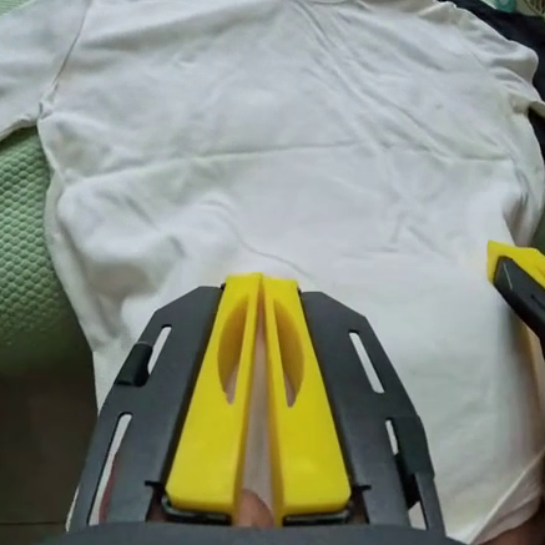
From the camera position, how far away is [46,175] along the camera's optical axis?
0.195m

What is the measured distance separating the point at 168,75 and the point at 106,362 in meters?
0.200

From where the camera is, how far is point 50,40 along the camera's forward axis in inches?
8.63

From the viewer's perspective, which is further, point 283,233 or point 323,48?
point 323,48

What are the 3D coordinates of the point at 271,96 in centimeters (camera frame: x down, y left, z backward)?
(-12.7, 0.0, -23.7)

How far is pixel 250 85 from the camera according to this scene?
23.8cm

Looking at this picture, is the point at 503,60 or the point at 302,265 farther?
the point at 503,60

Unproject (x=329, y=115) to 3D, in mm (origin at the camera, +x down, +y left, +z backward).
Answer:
(-115, -42, -242)

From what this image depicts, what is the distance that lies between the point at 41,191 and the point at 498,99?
1.344 ft

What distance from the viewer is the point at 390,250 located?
0.204 metres

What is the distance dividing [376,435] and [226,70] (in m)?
0.258

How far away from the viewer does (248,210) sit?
0.684 feet

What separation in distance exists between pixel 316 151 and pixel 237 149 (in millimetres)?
53

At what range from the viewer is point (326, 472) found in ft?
0.210

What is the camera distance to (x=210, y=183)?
8.18 inches

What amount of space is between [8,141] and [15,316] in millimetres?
121

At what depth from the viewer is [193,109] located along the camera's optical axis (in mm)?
222

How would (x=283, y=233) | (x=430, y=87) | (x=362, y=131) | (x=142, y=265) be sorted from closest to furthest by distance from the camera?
(x=142, y=265)
(x=283, y=233)
(x=362, y=131)
(x=430, y=87)

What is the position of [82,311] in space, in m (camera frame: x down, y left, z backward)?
(0.020, 0.105, -0.176)

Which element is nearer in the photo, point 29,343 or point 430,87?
point 29,343

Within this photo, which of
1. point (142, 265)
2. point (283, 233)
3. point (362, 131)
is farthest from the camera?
point (362, 131)

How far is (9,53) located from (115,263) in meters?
0.224

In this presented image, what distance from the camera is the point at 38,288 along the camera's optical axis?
18.3 cm
